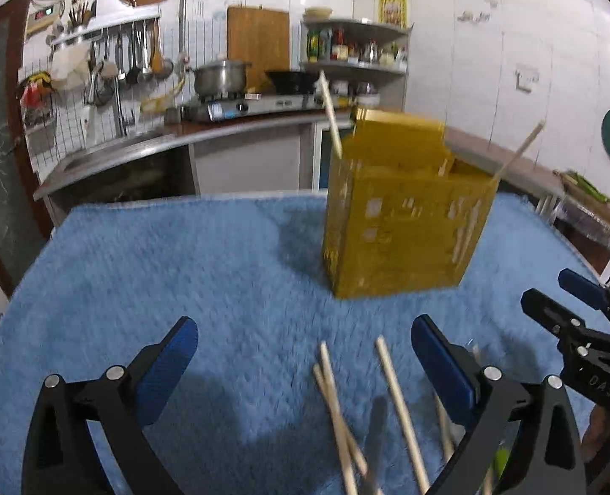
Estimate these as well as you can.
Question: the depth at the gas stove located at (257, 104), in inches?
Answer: Estimated at 38.1 in.

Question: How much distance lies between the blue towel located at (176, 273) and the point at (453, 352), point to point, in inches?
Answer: 10.7 in

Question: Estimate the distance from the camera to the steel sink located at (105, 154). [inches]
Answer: Approximately 28.5 in.

